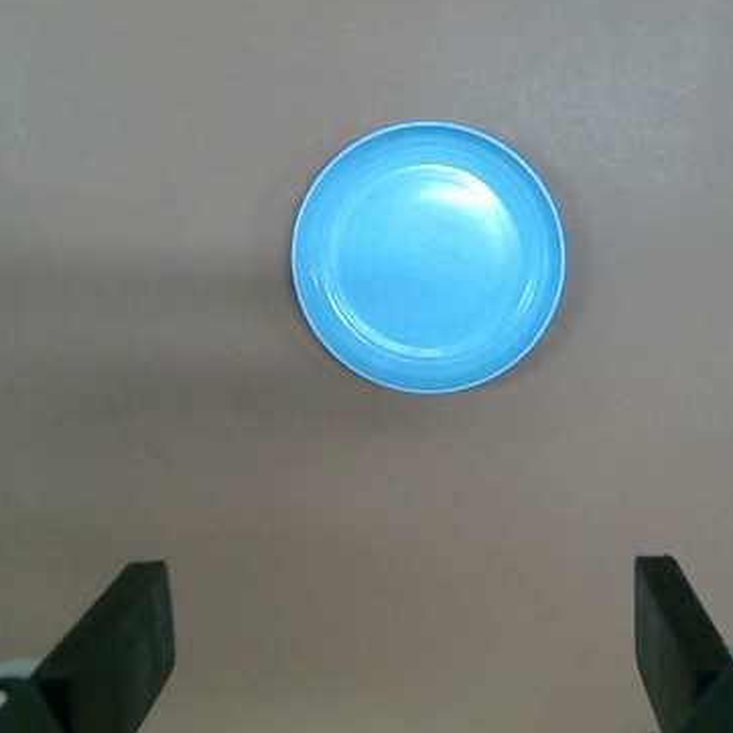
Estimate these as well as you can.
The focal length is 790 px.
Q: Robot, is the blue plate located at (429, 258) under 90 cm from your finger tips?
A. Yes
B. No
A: A
